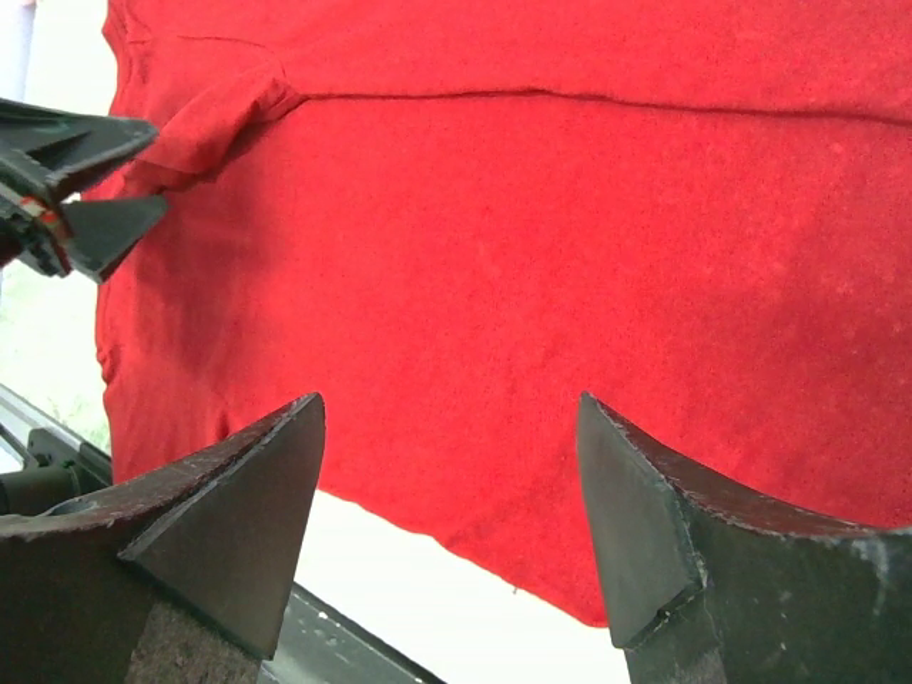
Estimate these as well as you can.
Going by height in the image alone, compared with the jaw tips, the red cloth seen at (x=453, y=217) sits higher.
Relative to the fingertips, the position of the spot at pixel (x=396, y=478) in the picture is lower.
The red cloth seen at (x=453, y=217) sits 18.8cm from the gripper's fingertips.
